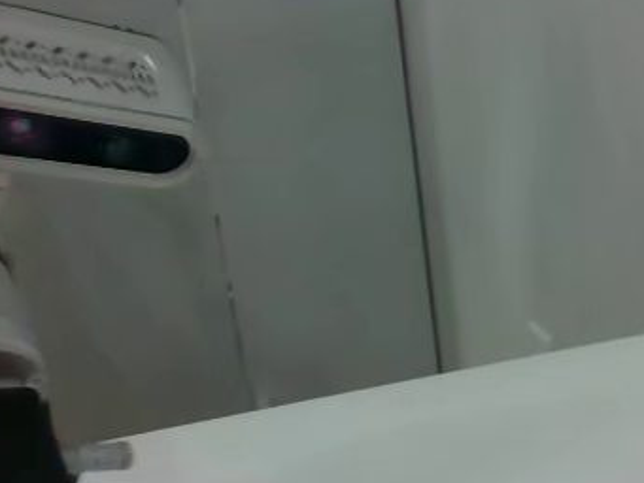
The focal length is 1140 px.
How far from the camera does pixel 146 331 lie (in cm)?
188.6

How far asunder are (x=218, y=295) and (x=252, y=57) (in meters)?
0.393

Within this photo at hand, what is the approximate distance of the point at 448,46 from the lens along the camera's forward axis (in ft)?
5.304

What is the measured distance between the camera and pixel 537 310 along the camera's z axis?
143.7 centimetres

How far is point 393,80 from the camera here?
1848 mm

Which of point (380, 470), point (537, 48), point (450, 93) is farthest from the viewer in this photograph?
point (450, 93)

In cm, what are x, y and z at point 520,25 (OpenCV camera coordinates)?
(23.1, -25.2, 133.7)

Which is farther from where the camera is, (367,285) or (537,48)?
(367,285)

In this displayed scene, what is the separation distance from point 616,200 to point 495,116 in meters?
0.348

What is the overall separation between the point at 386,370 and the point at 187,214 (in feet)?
1.480

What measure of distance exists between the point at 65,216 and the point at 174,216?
16.7 centimetres

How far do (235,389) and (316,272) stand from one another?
0.245 meters

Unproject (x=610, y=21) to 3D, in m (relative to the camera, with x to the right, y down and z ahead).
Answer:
(0.279, -0.213, 1.105)

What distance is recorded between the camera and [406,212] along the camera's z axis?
1923 mm

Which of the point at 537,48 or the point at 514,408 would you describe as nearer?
the point at 514,408

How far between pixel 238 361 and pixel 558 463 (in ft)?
4.435

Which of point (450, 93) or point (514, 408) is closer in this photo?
point (514, 408)

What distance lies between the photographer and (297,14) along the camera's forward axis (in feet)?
5.841

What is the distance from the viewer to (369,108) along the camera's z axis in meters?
1.853

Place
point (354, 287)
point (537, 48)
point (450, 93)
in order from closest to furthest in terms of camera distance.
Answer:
point (537, 48)
point (450, 93)
point (354, 287)

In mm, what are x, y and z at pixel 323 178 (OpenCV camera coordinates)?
(3, -103, 1870)

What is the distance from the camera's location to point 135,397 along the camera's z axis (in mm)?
1916

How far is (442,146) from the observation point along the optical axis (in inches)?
68.34
